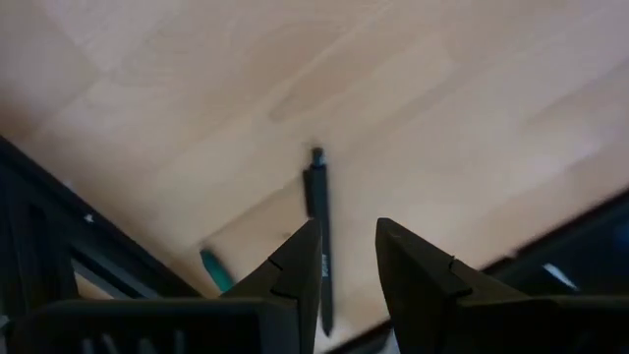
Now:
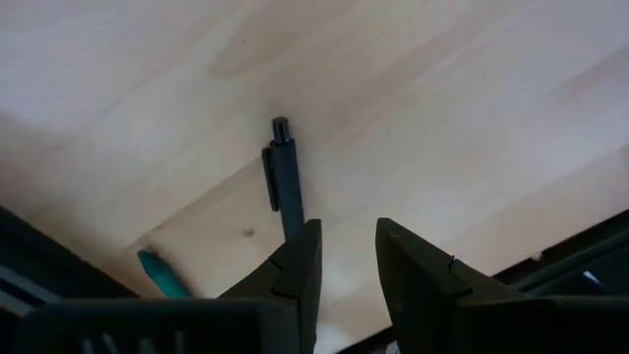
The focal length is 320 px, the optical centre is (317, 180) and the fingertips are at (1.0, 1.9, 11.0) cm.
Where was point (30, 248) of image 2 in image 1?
[124, 248]
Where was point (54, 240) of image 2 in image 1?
[137, 243]
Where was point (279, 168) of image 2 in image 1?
[315, 184]
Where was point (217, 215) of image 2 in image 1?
[263, 222]
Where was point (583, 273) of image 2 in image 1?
[548, 267]
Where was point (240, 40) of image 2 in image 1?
[293, 95]
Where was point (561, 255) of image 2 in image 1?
[529, 252]
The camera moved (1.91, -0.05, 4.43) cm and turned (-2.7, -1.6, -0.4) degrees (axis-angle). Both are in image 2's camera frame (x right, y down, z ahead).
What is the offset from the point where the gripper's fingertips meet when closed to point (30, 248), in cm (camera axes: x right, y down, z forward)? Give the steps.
Same point in image 1: (124, 248)
Lens distortion: small
With the camera's turn undone = (124, 248) rotated by (2.7, 1.6, 0.4) degrees = (137, 230)
Shift in x = 137 - 30 = 107 px
Pixels from centre = 137 - 317 = -180 px
Depth = (focal length * move right - pixels from centre * move ahead) / shift = (320 * 1.91 - (-180) * 4.43) / 107 = (611.2 - (-797.4)) / 107 = 1408.6 / 107 = 13.2 cm
Right of the camera ~ -12.0 cm
Down from the camera ~ 2.9 cm
From the fingertips = (right, down, depth) - fingertips = (-12.0, 2.9, 13.2) - (1.0, 1.9, 11.0) = (-13.0, 1.0, 2.2) cm
Between the fingers? no
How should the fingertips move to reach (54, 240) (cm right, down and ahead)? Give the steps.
Same point in image 1: (137, 243)
Lens distortion: small
With the camera's turn undone = (137, 243) rotated by (2.7, 1.6, 0.4) degrees = (150, 225)
Shift in x = 150 - 54 = 96 px
Pixels from centre = 150 - 317 = -167 px
Depth = (focal length * move right - pixels from centre * move ahead) / shift = (320 * 1.91 - (-167) * 4.43) / 96 = (611.2 - (-739.81)) / 96 = 1351.01 / 96 = 14.1 cm
Right of the camera ~ -11.8 cm
Down from the camera ~ 2.7 cm
From the fingertips = (right, down, depth) - fingertips = (-11.8, 2.7, 14.1) - (1.0, 1.9, 11.0) = (-12.8, 0.8, 3.1) cm
Between the fingers? no
